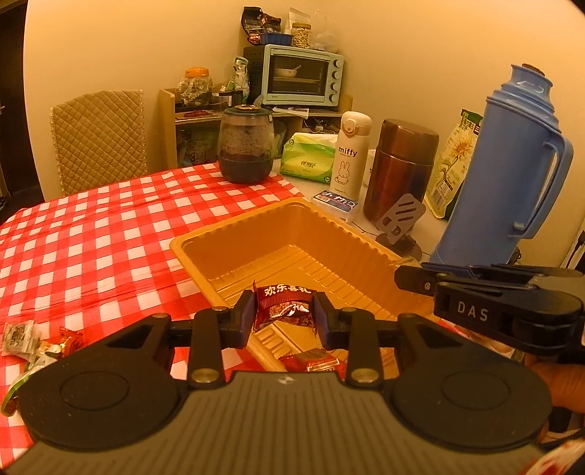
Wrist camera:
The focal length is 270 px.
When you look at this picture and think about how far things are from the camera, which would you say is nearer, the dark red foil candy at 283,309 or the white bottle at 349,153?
the dark red foil candy
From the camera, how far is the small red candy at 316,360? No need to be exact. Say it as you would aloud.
two hundred twenty millimetres
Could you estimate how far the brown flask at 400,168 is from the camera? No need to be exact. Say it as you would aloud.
four hundred thirty-three millimetres
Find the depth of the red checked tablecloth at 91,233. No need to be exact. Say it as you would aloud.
three hundred ninety-six millimetres
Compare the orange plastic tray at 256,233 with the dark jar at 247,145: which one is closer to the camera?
the orange plastic tray
